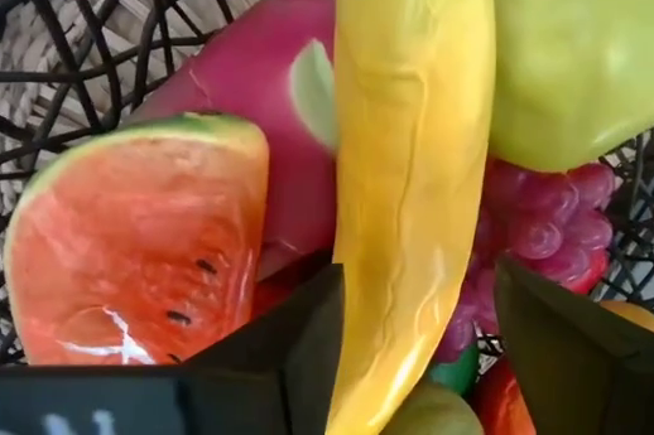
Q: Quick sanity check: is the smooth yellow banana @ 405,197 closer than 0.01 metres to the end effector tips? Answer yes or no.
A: No.
